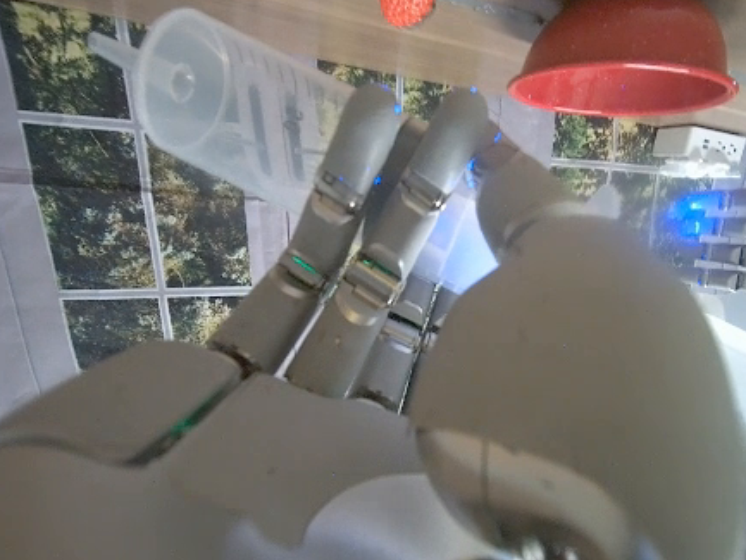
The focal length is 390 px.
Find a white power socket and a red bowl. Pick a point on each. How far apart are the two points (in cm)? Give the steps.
White power socket: pixel (684, 142), depth: about 64.3 cm
Red bowl: pixel (627, 54), depth: about 23.4 cm
Difference across the image: about 33.1 cm
Depth difference = 64.3 - 23.4 = 40.9 cm
Straight-line distance = sqrt(difference across the image^2 + depth difference^2) = sqrt(33.1^2 + 40.9^2) = 52.6 cm
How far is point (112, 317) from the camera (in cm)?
52.5
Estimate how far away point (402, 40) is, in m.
0.401
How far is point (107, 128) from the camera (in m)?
0.464
